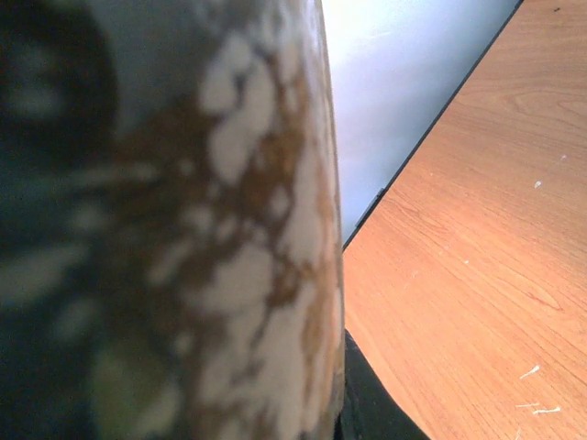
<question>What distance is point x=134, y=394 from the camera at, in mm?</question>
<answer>It's roughly 46 mm from the lens.</answer>
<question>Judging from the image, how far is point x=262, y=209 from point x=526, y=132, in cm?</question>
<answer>Best guess: 45 cm.</answer>
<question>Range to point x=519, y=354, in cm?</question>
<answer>It's 31 cm away.</answer>
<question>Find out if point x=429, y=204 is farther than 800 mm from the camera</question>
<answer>no</answer>
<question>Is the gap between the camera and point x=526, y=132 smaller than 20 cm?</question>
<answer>no</answer>
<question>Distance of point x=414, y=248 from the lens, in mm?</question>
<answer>478 mm or so.</answer>
